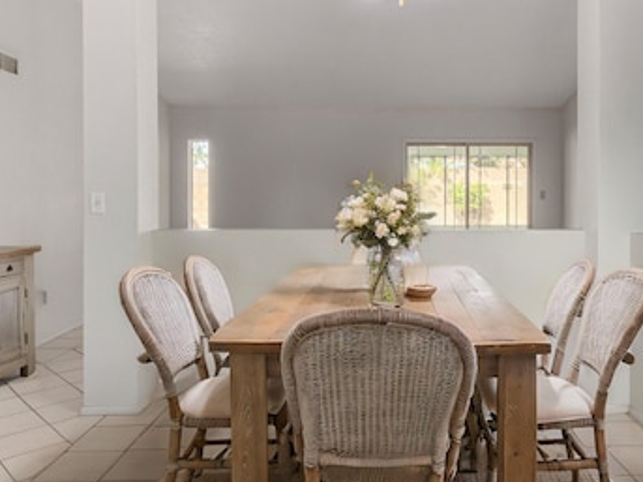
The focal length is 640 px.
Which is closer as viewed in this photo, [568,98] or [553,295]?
[553,295]

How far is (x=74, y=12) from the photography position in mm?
6019

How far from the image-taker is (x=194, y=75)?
24.6 feet

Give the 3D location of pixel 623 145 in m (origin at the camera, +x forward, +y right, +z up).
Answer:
(3.43, 1.71, 0.54)

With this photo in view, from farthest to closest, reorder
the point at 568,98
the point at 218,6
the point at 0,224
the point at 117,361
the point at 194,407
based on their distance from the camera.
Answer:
the point at 568,98, the point at 218,6, the point at 0,224, the point at 117,361, the point at 194,407

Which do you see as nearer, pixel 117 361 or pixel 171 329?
pixel 171 329

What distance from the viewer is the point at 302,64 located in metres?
7.03

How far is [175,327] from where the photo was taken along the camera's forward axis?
2.45m

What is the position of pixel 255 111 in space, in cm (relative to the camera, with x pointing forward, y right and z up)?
(859, -86, 175)

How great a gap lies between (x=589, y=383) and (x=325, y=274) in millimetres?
1701

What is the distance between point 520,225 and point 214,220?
4.15 m

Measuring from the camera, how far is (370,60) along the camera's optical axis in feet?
22.5

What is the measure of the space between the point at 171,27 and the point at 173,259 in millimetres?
3235

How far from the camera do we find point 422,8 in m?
5.80

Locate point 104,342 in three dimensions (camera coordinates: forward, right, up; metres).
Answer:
(3.77, -1.19, -0.55)

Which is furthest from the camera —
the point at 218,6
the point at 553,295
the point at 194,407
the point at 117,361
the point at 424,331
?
the point at 218,6

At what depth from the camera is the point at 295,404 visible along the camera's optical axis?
1704mm

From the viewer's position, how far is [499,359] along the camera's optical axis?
77.3 inches

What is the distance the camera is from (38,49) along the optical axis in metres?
5.37

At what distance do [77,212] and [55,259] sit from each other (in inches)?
26.0

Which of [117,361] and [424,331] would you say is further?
[117,361]

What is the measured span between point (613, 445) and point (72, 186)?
499 cm

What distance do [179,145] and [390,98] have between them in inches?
115
